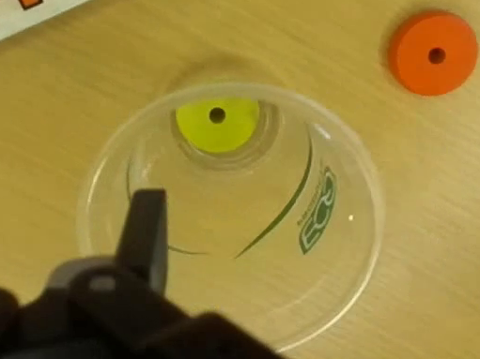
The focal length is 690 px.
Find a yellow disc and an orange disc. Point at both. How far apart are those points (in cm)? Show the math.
Yellow disc: pixel (218, 122), depth ~ 31.4 cm
Orange disc: pixel (435, 49), depth ~ 30.2 cm
Gap across the image ~ 10.1 cm
Depth gap = 31.4 - 30.2 = 1.2 cm
Total distance = sqrt(gap across the image**2 + depth gap**2) = sqrt(10.1**2 + 1.2**2) = 10.2 cm
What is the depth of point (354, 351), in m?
0.362
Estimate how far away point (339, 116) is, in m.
0.318
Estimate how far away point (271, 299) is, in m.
0.349
